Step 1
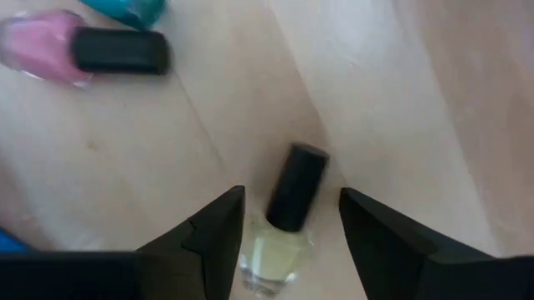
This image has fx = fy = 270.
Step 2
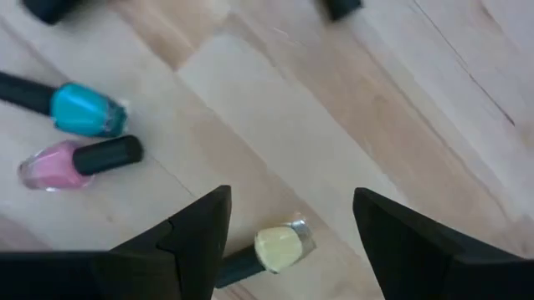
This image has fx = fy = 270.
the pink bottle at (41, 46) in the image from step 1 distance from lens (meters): 0.10
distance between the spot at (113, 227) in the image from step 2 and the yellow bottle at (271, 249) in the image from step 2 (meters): 0.10
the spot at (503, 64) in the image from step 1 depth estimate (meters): 0.10
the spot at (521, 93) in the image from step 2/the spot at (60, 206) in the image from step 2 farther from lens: spot at (60, 206) in the image from step 2
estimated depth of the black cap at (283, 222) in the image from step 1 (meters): 0.10
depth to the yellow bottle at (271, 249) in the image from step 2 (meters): 0.16
